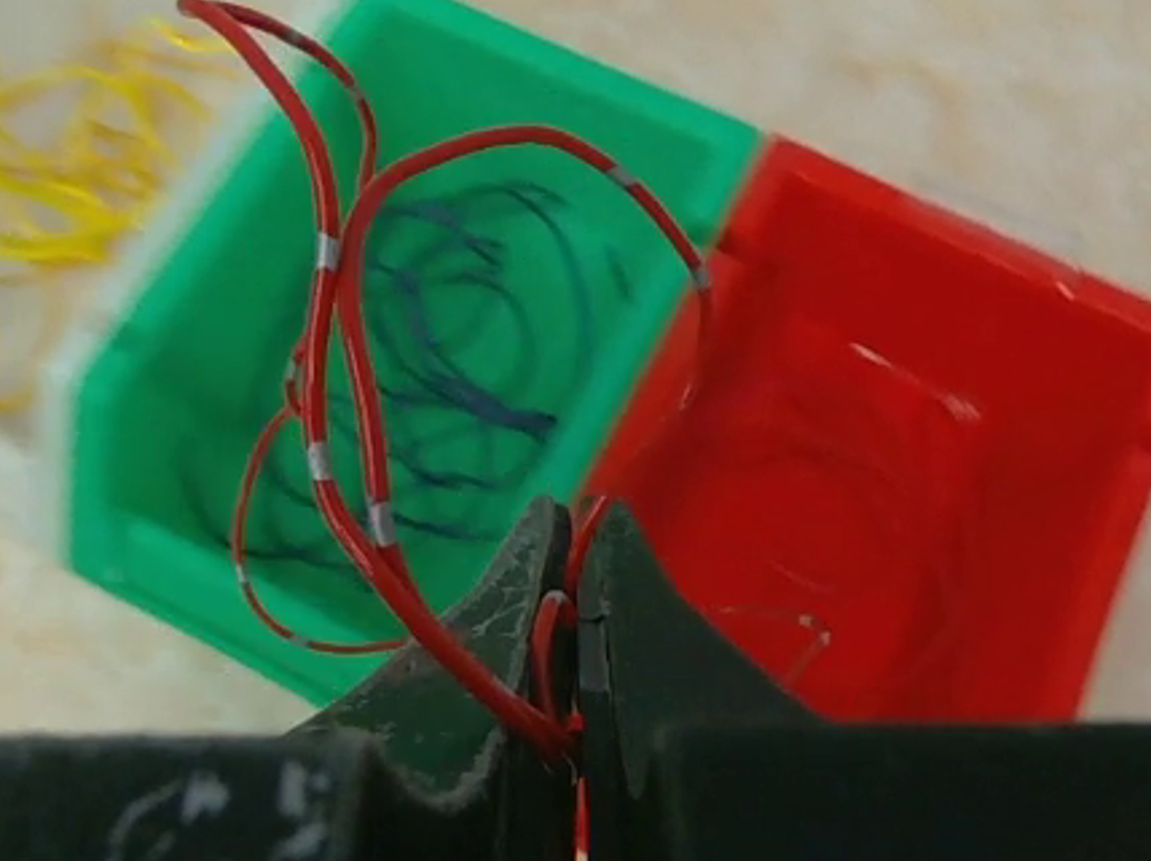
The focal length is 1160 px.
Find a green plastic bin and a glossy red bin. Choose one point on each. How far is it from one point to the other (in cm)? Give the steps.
Green plastic bin: at (181, 387), depth ≈ 30.5 cm
Glossy red bin: at (892, 486), depth ≈ 34.8 cm
Gap in the image plane ≈ 20.0 cm
Depth gap = 34.8 − 30.5 = 4.3 cm
Distance = √(gap in the image plane² + depth gap²) = √(20.0² + 4.3²) = 20.5 cm
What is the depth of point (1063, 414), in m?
0.31
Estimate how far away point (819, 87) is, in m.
0.40
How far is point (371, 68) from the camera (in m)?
0.32
